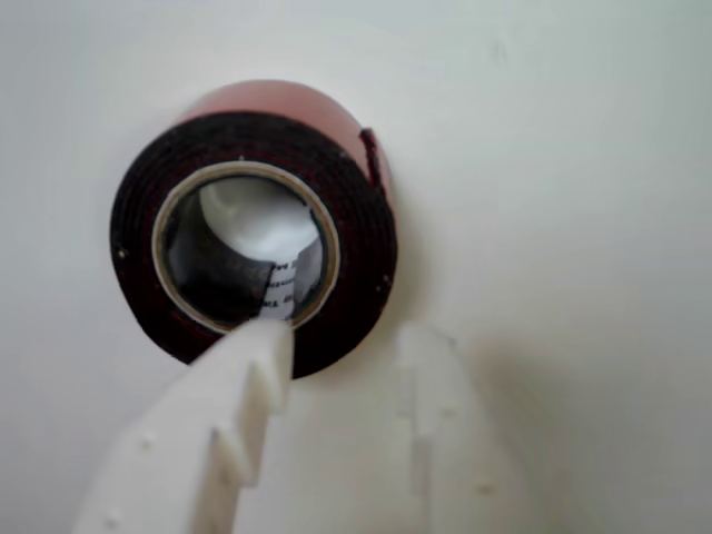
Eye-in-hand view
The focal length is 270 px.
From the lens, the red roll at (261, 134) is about 4 inches away.
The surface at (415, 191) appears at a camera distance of 5 inches.
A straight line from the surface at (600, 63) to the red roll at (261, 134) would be 6 inches long.
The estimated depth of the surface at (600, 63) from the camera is 5 inches.
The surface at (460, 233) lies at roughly 5 inches from the camera.
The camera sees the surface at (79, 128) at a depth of 5 inches.
